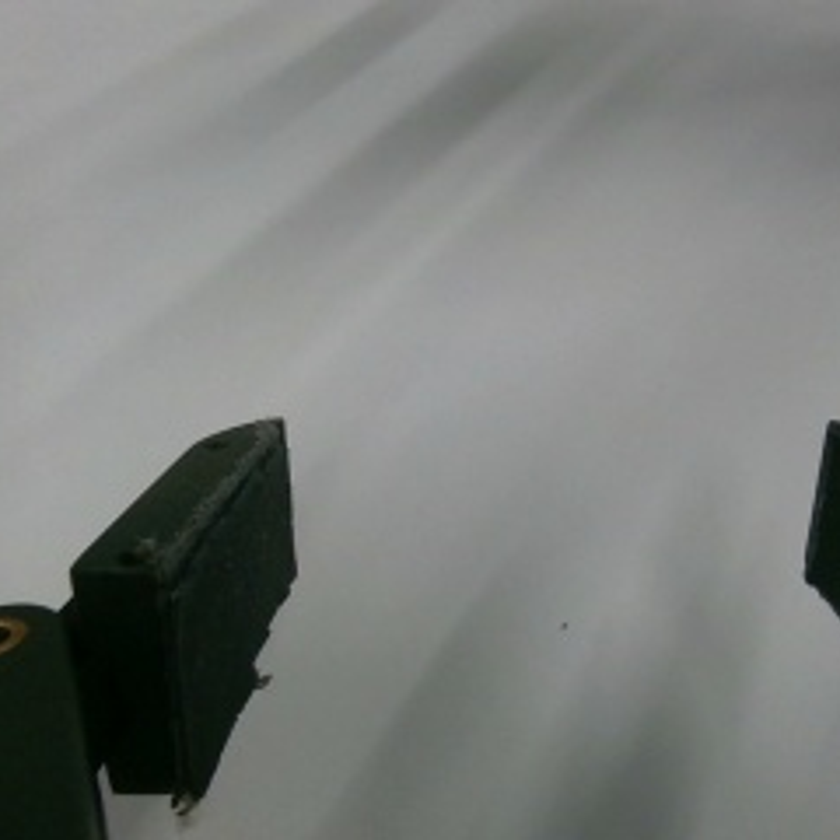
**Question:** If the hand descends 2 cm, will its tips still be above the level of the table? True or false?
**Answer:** true

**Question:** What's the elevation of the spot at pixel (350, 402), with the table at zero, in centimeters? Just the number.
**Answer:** 0.0

